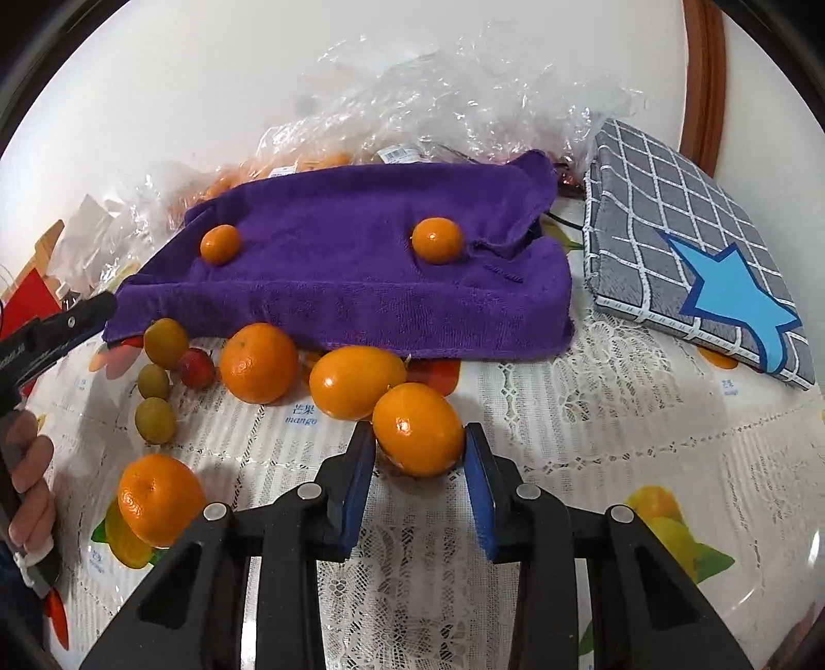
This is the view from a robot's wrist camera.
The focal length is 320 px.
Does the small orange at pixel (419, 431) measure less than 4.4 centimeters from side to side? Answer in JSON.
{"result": true}

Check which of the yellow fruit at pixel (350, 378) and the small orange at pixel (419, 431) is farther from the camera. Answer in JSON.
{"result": "yellow fruit"}

